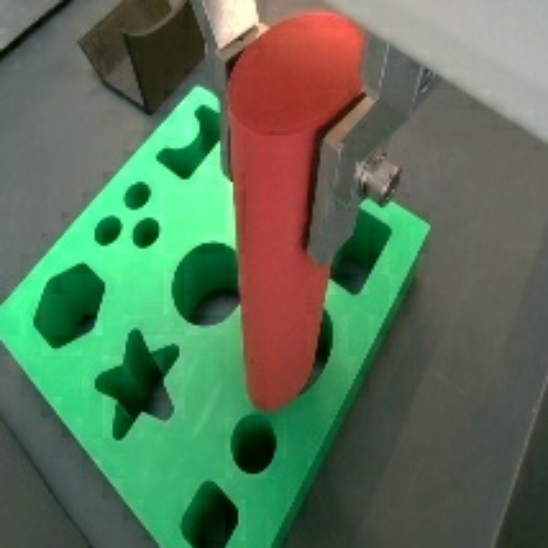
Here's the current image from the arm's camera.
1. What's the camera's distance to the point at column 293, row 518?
Looks like 252 mm.
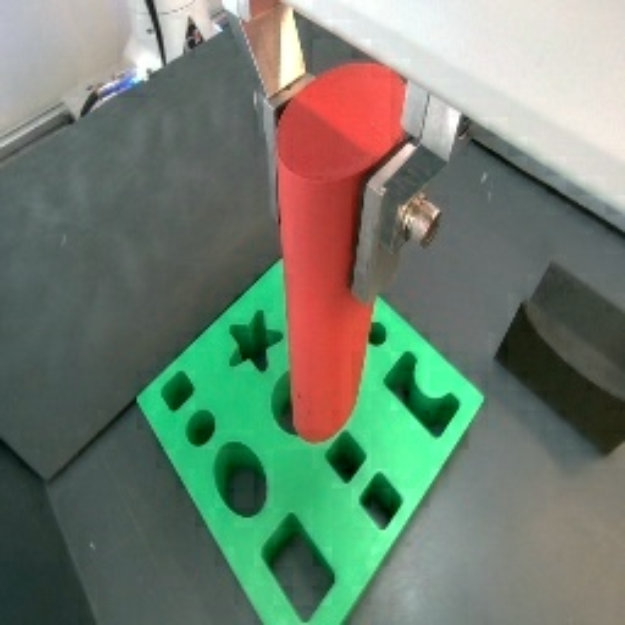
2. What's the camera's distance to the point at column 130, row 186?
Looks like 407 mm.
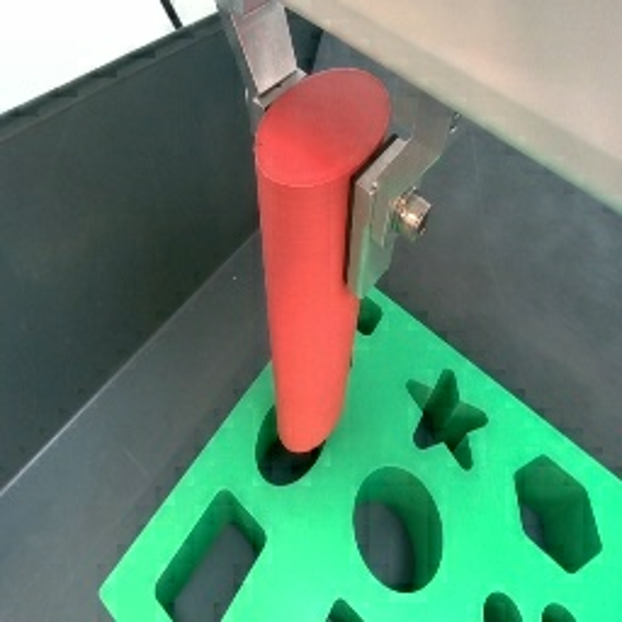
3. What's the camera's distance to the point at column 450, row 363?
Looks like 280 mm.
